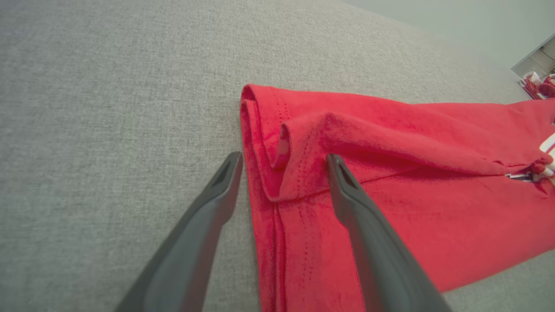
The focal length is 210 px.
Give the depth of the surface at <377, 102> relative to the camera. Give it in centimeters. 16.3 cm
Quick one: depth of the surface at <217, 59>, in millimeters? 158 mm
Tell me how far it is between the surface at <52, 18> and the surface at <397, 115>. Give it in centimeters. 26.5 cm
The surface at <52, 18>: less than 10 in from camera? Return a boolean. true
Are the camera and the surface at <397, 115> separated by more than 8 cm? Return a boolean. true
